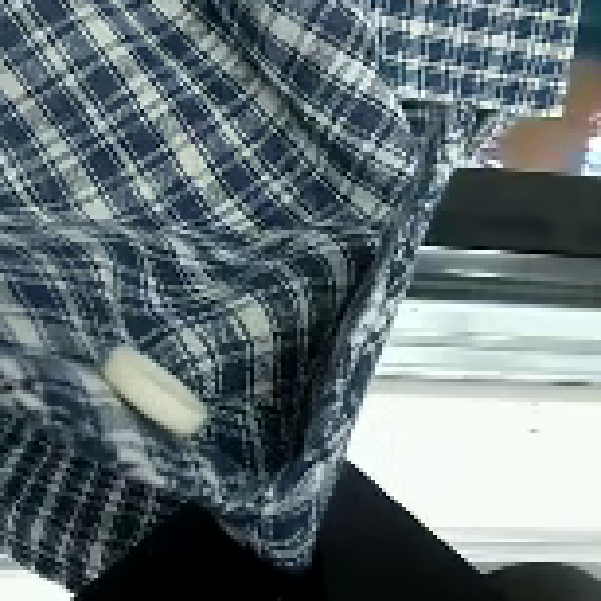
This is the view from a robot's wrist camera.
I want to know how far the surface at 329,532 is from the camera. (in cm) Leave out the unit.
10.8
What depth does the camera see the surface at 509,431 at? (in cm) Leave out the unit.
42.4
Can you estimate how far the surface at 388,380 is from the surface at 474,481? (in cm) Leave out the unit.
7.1
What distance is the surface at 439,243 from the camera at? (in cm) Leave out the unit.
38.9
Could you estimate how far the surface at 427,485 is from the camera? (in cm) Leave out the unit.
43.0
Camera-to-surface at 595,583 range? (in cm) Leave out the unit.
44.8
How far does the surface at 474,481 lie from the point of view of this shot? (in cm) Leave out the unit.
43.1
